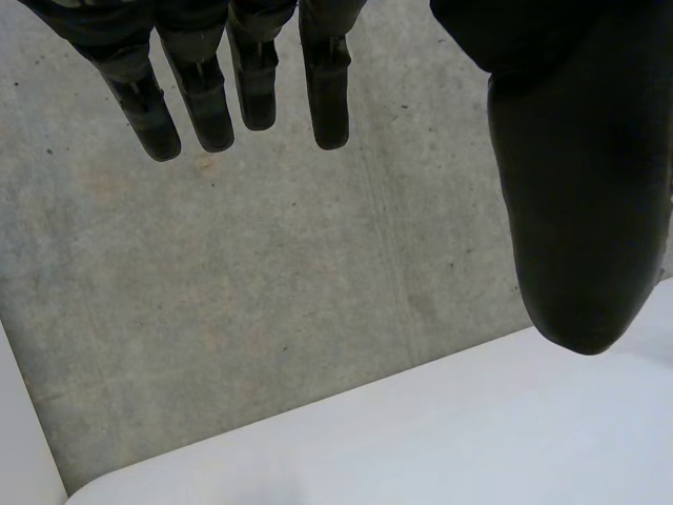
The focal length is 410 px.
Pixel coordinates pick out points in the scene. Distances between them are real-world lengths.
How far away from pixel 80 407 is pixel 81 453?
72 mm

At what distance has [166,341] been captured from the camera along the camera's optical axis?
620 millimetres

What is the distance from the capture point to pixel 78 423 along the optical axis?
23.80 inches

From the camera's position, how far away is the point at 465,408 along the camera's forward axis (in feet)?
1.82

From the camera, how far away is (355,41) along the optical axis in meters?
0.64

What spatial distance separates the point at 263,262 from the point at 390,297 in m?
0.22

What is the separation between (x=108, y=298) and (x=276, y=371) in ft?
0.89

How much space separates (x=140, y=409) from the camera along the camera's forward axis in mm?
621

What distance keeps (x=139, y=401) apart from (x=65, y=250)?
9.68 inches

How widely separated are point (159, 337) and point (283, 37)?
0.49 metres

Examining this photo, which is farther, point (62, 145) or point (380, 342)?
point (380, 342)

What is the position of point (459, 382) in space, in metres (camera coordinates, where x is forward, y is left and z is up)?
(0.624, -0.184, -0.192)

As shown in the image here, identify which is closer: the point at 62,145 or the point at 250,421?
the point at 62,145

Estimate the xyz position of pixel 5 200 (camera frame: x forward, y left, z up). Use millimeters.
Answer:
(559, 454, 76)

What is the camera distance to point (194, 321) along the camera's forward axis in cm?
62.5

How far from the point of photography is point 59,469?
23.73 inches

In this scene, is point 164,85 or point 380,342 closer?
point 164,85

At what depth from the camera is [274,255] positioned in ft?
2.10

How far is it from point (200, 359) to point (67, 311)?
0.652 feet

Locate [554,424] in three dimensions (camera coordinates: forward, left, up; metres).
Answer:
(0.484, -0.257, -0.199)

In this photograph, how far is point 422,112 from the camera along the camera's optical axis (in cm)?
67.0
